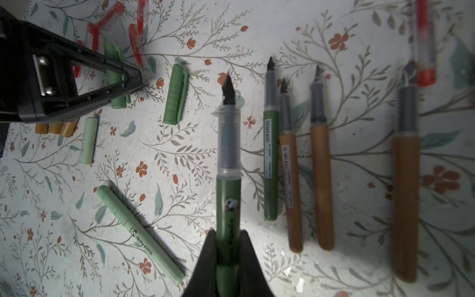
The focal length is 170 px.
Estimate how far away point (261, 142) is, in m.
0.143
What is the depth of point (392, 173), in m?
0.109
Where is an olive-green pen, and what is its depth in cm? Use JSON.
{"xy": [271, 105], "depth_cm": 13.2}
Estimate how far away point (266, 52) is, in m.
0.146
